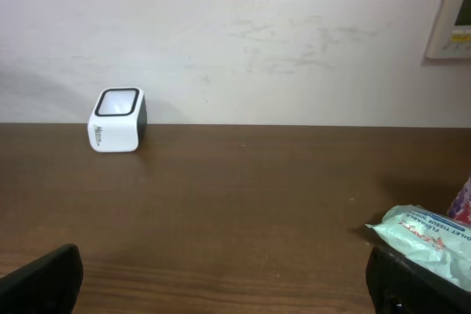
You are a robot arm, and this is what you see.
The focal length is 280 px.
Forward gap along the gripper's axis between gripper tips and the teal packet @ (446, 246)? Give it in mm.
147
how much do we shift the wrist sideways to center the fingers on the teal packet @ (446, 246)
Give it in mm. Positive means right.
223
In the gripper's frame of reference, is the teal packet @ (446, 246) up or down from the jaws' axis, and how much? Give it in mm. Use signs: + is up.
-126
